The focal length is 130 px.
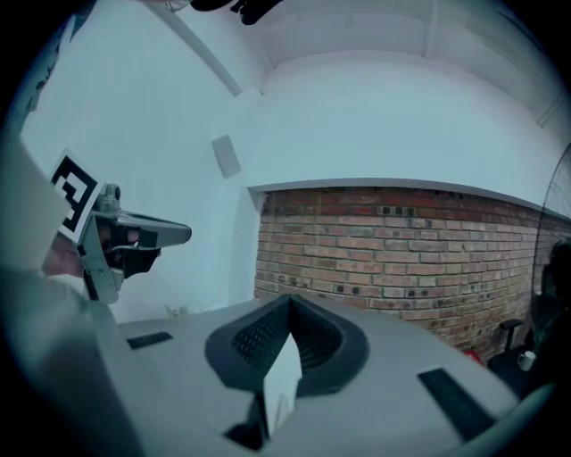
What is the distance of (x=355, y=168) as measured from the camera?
0.544m

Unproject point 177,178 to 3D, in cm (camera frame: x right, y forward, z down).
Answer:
(-52.3, 50.8, -22.7)

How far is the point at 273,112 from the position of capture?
0.790 m

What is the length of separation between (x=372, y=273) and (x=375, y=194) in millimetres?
408

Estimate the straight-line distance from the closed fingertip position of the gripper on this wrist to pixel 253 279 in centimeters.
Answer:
78.0

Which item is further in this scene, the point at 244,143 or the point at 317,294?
the point at 244,143

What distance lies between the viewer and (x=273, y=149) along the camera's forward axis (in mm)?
722

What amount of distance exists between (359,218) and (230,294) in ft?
2.553

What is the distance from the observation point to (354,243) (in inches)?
24.91

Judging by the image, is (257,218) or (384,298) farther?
(257,218)

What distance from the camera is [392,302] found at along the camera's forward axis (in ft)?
1.673

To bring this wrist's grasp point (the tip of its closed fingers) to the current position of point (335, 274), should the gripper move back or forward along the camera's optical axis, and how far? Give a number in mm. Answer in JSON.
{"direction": "forward", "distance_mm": 532}

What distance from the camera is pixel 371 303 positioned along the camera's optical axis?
0.547 meters

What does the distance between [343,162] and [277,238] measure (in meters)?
0.545

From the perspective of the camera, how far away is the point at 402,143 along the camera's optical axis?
0.468 metres

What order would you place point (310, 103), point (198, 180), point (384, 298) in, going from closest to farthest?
point (384, 298) → point (198, 180) → point (310, 103)

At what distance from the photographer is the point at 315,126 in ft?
2.124

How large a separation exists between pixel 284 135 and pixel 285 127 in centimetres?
7.0

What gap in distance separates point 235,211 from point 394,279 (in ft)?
2.872

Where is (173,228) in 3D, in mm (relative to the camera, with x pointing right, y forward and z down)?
(-147, 142, 2)

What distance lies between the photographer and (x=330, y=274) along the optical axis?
64.8 cm

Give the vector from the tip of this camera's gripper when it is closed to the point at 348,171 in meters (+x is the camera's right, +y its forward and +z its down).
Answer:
(0.279, 0.447, -0.303)

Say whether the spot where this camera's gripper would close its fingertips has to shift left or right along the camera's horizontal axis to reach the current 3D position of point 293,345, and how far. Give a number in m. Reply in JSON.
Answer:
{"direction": "right", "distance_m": 0.027}

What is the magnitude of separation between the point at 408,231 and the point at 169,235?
848mm

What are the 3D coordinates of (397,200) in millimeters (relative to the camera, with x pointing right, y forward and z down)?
(568, 580, -139)

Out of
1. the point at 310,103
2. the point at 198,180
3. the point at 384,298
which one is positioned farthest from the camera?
the point at 310,103

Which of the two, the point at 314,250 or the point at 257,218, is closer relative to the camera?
the point at 314,250
